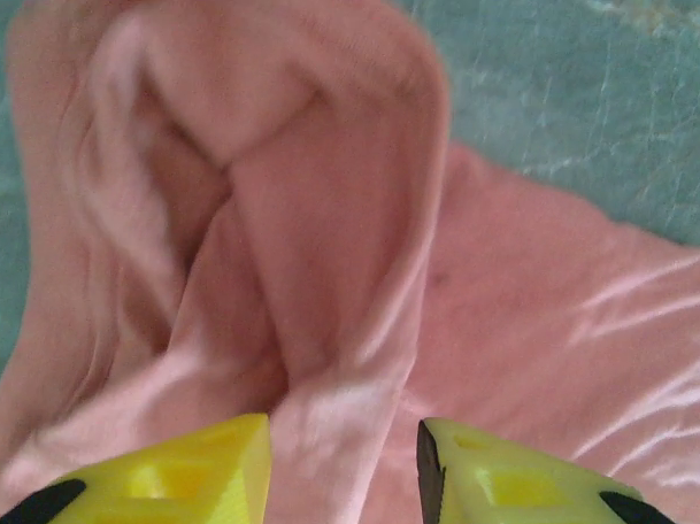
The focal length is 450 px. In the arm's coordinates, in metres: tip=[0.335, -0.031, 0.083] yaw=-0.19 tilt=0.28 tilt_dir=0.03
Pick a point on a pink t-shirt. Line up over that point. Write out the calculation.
Pink t-shirt: pixel (320, 263)
Spot straight below the gripper: (317, 375)
Error right in the image ≈ 0.007 m
Error up in the image ≈ 0.021 m
Image right, in the arm's axes = (cos(yaw), sin(yaw)) = (cos(-0.19), sin(-0.19)) = (0.982, -0.189)
Image up, in the arm's axes = (-sin(yaw), cos(yaw)) = (0.189, 0.982)
Move = error right × image right + error up × image up = 0.007 × (0.982, -0.189) + 0.021 × (0.189, 0.982) = (0.011, 0.019) m
Goal = tip + move = (0.335, -0.031) + (0.011, 0.019) = (0.346, -0.012) m
Distance to move = √(0.011² + 0.019²) = 0.022 m
Lined up already (within 0.02 m)? 0.022 ≥ 0.02, so no
